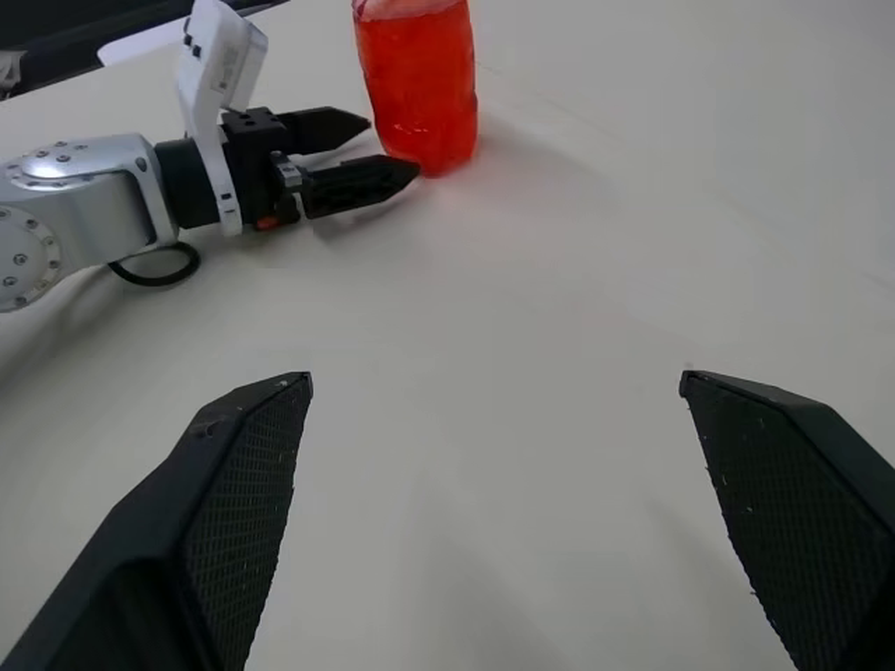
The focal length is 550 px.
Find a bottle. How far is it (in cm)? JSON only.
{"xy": [417, 78], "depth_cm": 32.2}
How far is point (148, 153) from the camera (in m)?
0.285
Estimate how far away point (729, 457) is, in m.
0.087
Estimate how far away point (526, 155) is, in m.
0.387
